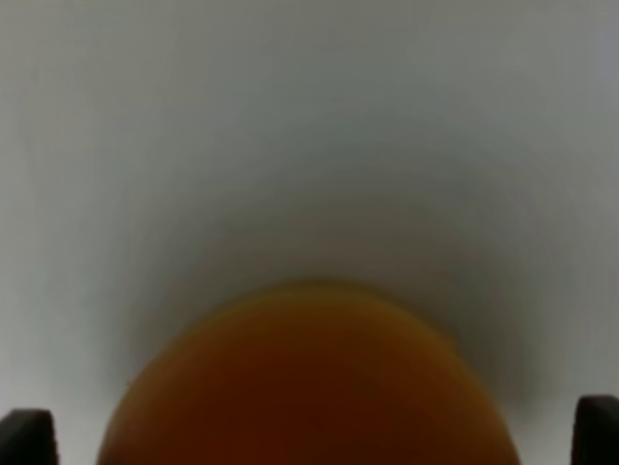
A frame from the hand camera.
From where the picture was taken, the point at (45, 135) is about 138 mm away.
Checking the point at (295, 109) against the point at (402, 413), the farther from the camera turns out to be the point at (295, 109).
The estimated depth of the point at (193, 314) from the camera is 145 mm.
Between the point at (344, 64) and the point at (402, 413), the distance is 62 mm.
The straight-line distance between the point at (298, 59) and the point at (295, 109) is 9 mm.
The distance from the camera to the point at (34, 140) is 138 mm.
The Euclidean distance from the point at (193, 314) to the point at (34, 140) measures 44 mm.
In camera coordinates, the point at (344, 64) has a depth of 135 mm.
